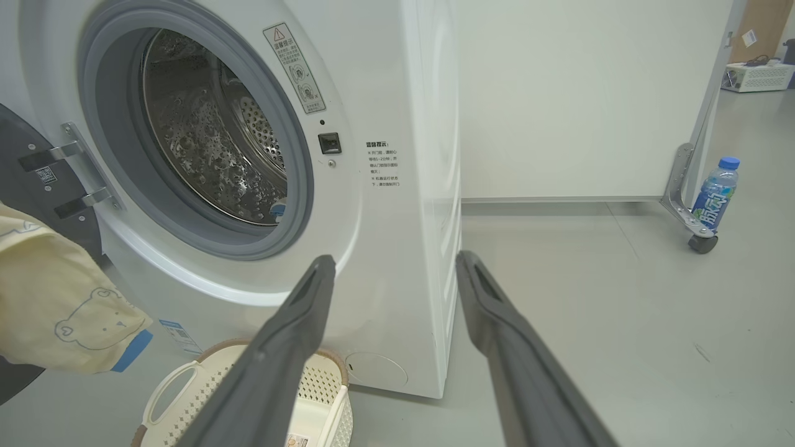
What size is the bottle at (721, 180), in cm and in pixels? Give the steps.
Real size: about 16.7 cm
Edges: (701, 222), (733, 157)
Size in the image = sqrt((733 - 701)^2 + (222 - 157)^2) = 72 px
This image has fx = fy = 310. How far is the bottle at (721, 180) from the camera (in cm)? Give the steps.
Distance = focal length * real size / size in the image = 310 * 16.7 / 72 = 71.9 cm
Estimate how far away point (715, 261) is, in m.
0.691
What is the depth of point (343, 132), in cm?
31.2
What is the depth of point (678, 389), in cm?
48.3
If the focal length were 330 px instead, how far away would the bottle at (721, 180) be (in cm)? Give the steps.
Distance = focal length * real size / size in the image = 330 * 16.7 / 72 = 76.5 cm
